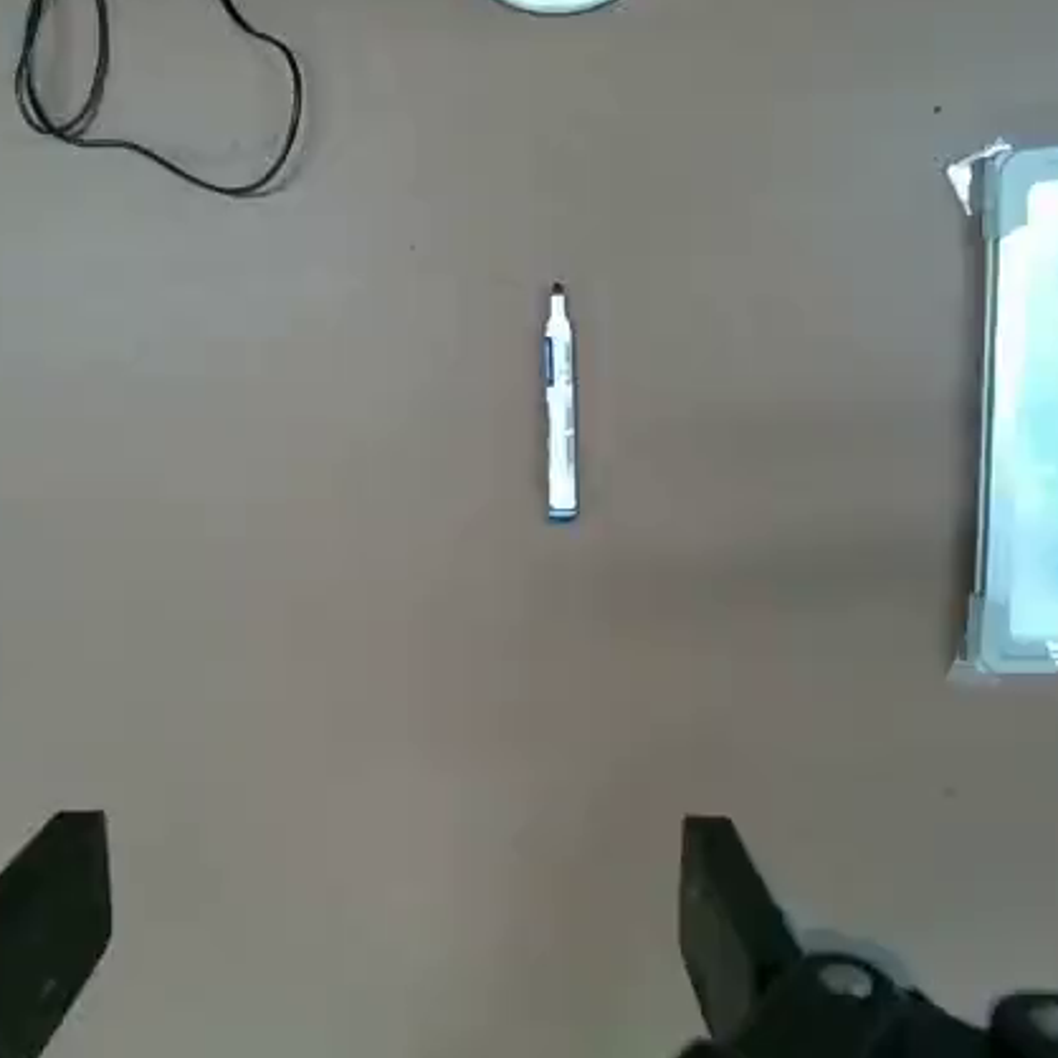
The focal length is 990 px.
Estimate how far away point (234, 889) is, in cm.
63.4
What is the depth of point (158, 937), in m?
0.642
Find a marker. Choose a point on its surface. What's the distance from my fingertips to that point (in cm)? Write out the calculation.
Where the fingertips would meet: pixel (400, 831), depth ~ 15.6 cm
Marker: pixel (558, 332), depth ~ 55.9 cm
Ahead = object depth - fingertip depth = 55.9 - 15.6 = 40.3 cm
Right of the fingertips ~ 6.8 cm
Down from the fingertips ~ -15.3 cm
Total distance = sqrt(ahead**2 + right**2 + down**2) = sqrt(40.3**2 + 6.8**2 + (-15.3)**2) = 43.6 cm
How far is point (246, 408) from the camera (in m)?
0.582
